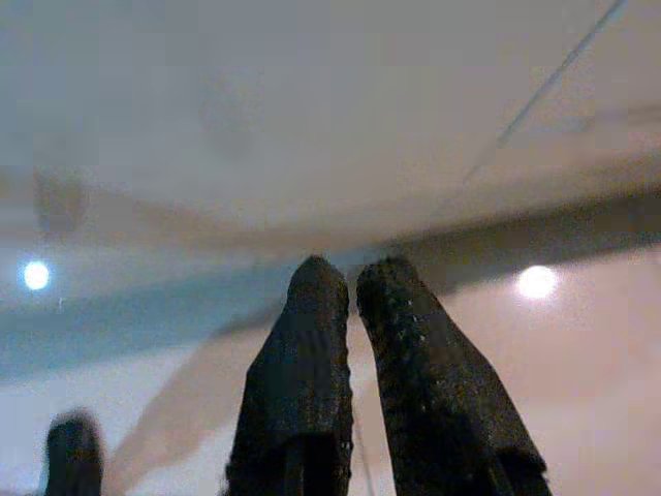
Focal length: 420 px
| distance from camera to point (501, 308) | 703 mm. |
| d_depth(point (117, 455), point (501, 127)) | 259 mm. |
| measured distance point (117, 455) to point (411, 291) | 695 mm. |
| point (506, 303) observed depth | 709 mm. |
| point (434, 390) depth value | 62 mm. |
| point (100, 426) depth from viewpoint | 618 mm. |
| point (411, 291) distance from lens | 81 mm. |
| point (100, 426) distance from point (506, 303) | 682 mm. |
